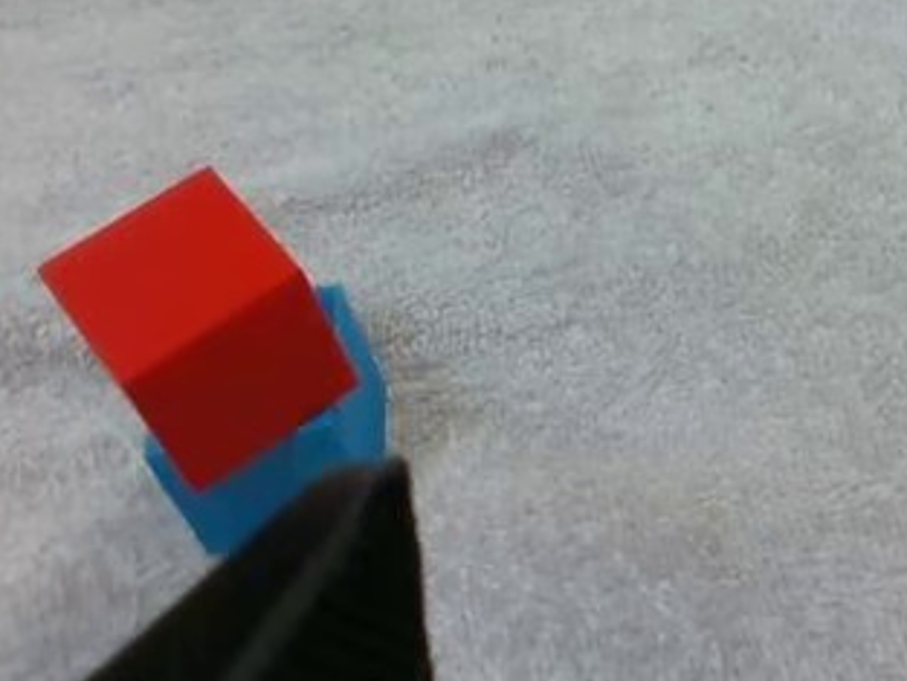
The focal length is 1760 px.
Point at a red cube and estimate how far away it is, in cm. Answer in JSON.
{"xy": [186, 299], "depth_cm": 33.9}
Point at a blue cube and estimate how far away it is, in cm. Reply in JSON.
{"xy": [349, 433], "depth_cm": 37.4}
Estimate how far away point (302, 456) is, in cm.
36.9
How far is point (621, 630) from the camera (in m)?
0.36
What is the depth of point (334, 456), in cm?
37.1
